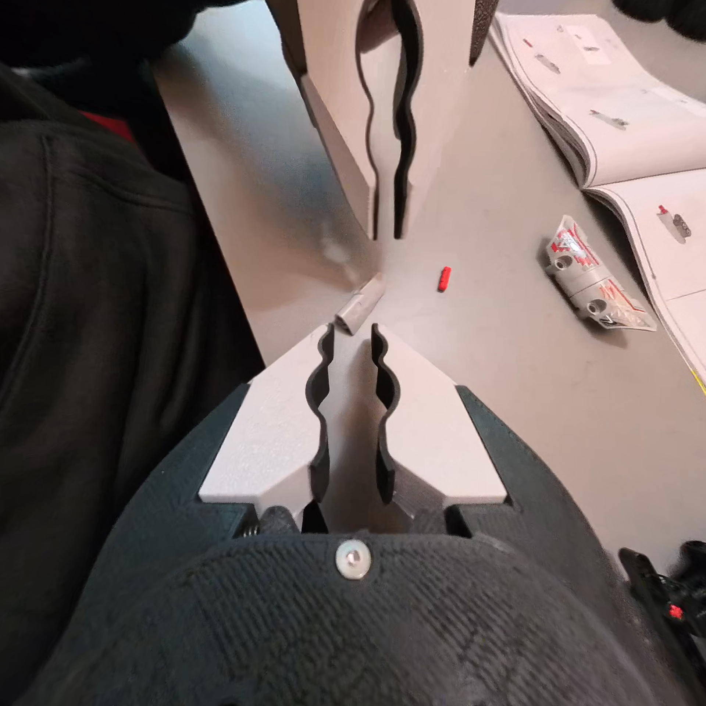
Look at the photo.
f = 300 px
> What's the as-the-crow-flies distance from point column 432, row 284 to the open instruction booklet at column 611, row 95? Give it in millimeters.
239 mm
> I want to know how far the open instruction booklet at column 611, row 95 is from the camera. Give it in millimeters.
239 mm
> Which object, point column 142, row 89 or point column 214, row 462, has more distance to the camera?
Point column 142, row 89
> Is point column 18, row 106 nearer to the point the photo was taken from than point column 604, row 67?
Yes
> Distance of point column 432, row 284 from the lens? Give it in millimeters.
179 mm
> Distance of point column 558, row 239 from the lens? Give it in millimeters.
183 mm
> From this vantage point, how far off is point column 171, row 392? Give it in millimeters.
162 mm
